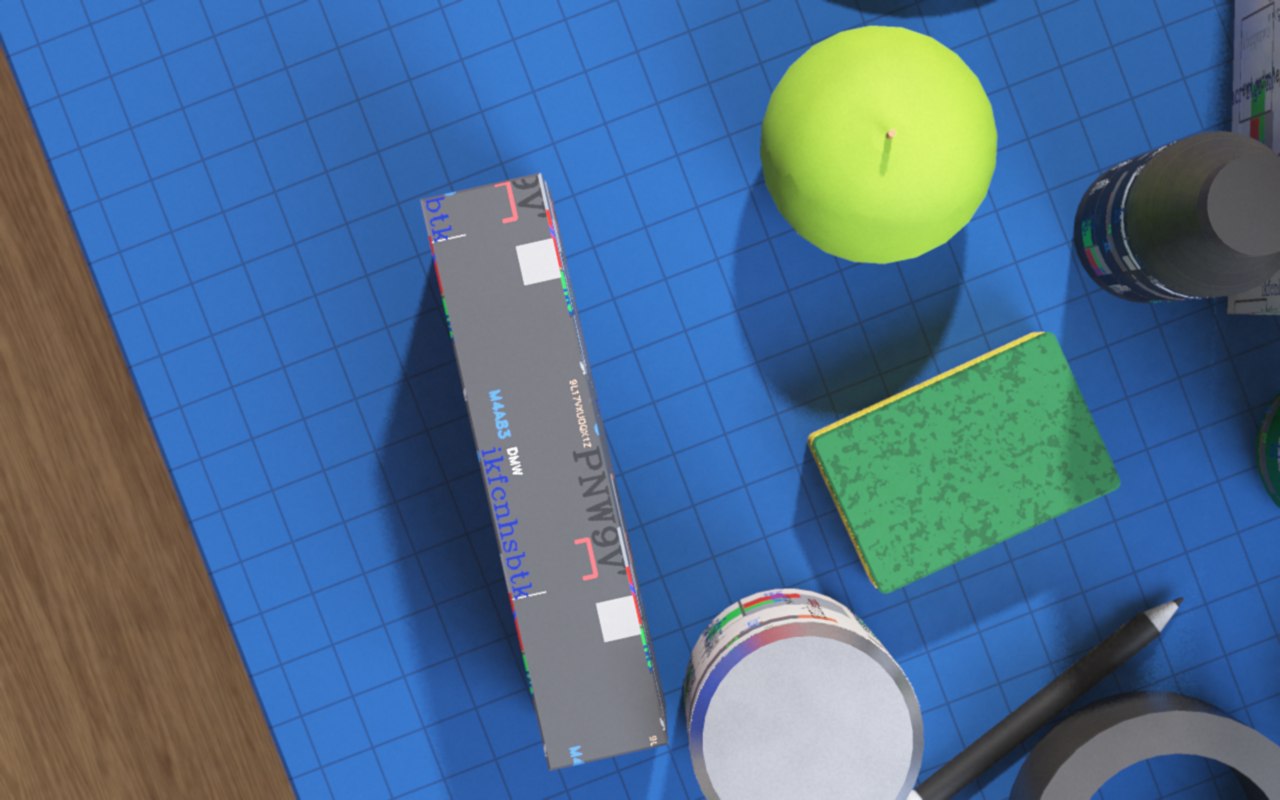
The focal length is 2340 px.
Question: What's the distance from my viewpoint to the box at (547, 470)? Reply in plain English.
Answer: I'd estimate 75.4cm.

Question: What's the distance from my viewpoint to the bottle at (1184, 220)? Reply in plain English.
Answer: I'd estimate 71.1cm.

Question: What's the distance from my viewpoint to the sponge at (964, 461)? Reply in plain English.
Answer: I'd estimate 81.2cm.

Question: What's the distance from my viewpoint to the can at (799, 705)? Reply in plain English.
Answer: I'd estimate 73.5cm.

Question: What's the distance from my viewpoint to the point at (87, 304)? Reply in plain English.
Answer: I'd estimate 161.7cm.

